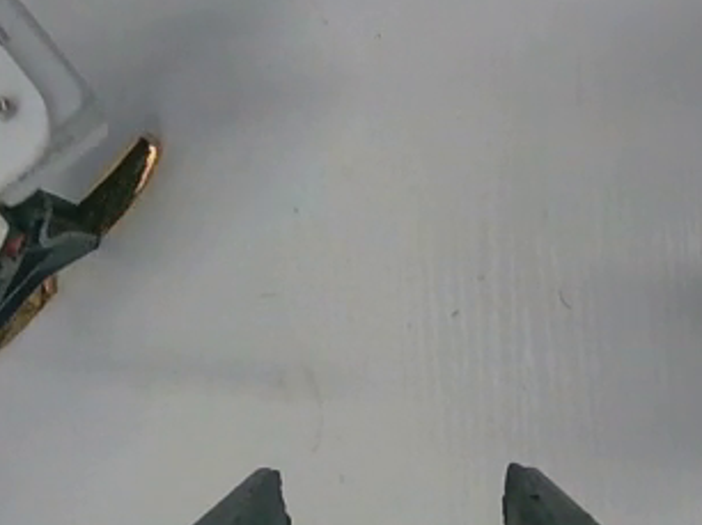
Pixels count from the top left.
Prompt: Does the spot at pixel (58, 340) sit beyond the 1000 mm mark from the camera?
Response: no

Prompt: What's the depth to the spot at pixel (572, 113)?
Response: about 288 mm

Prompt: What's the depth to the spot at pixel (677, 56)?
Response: about 269 mm

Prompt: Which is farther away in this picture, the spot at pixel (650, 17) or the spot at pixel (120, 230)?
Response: the spot at pixel (120, 230)

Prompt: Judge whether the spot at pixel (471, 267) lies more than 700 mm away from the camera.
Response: no

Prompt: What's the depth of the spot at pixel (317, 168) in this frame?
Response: about 345 mm

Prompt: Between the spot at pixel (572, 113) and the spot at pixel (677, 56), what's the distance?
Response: about 36 mm

